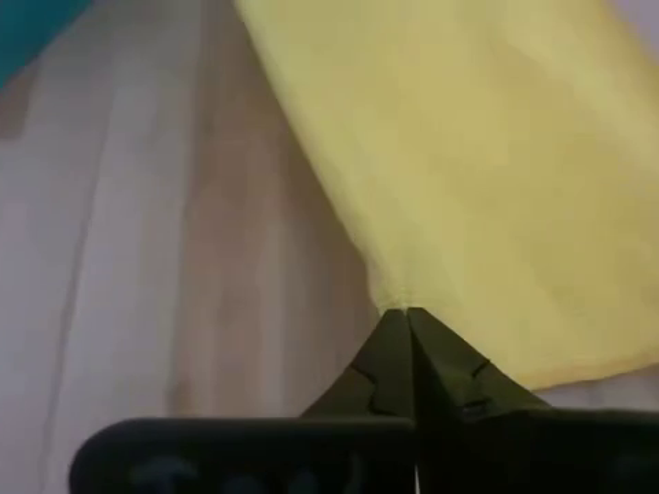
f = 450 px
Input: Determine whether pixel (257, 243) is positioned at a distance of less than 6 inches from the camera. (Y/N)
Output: N
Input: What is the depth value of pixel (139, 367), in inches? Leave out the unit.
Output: 7.0
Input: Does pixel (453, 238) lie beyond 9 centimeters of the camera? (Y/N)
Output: Y
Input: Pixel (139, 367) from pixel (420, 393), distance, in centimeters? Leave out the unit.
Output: 13.3
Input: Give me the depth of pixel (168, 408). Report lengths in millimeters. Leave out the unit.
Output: 169
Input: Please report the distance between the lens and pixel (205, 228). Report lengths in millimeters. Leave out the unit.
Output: 200
